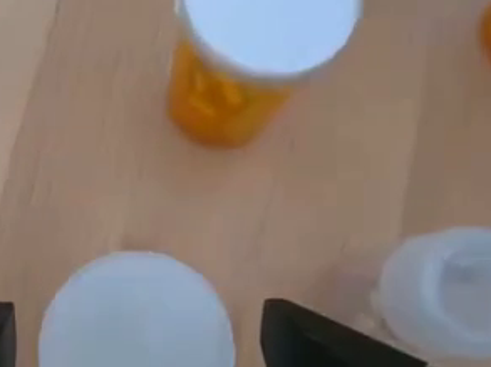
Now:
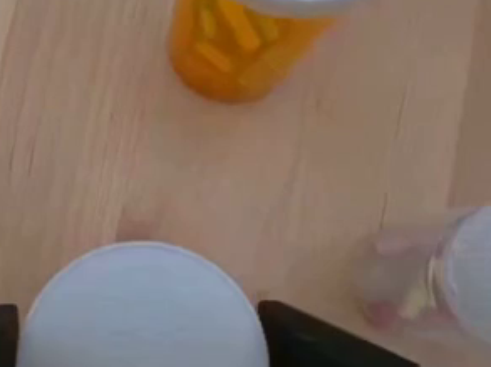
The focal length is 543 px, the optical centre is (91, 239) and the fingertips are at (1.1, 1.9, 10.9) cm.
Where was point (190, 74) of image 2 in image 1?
[183, 122]
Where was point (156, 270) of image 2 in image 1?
[149, 276]
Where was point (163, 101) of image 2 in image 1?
[161, 143]
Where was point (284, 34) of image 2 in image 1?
[258, 98]
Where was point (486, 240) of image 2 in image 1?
[409, 265]
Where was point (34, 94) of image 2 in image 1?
[53, 134]
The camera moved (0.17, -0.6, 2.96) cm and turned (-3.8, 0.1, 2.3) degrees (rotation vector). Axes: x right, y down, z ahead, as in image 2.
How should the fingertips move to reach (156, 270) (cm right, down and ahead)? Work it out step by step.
Same point in image 1: (149, 276)
Lens distortion: small
Without the rotation = (149, 276) rotated by (3.8, -0.1, -2.3) degrees = (149, 238)
Parallax in y = 238 - 270 = -32 px
Pixels from centre = 238 - 239 = -1 px
Depth = (focal length * move down - pixels from centre * move ahead) / parallax = (543 * (-0.6) - (-1) * 2.96) / (-32) = (-325.8 - (-2.96)) / (-32) = -322.84 / (-32) = 10.1 cm
Right of the camera = (x - centre x) * depth / focal length = (156 - 91) * 10.1 / 543 = 1.2 cm
Down from the camera = (y - centre y) * depth / focal length = (270 - 239) * 10.1 / 543 = 0.6 cm
Offset = (right, down, depth) - fingertips = (1.2, 0.6, 10.1) - (1.1, 1.9, 10.9) = (0.1, -1.3, -0.8) cm
Would the fingertips close on that exact spot? maybe
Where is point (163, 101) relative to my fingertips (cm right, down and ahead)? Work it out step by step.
Same point in image 1: (161, 143)
Lens distortion: small
Without the rotation = (161, 143) rotated by (3.8, -0.1, -2.3) degrees = (156, 103)
Parallax in x = 156 - 163 = -7 px, too small to triangulate
Estimated depth ~ 16.7 cm
Right of the camera = (x - centre x) * depth / focal length = (163 - 91) * 16.7 / 543 = 2.2 cm
Down from the camera = (y - centre y) * depth / focal length = (101 - 239) * 16.7 / 543 = -4.2 cm
Offset = (right, down, depth) - fingertips = (2.2, -4.2, 16.7) - (1.1, 1.9, 10.9) = (1.1, -6.1, 5.8) cm
Would the fingertips close on that exact spot? no
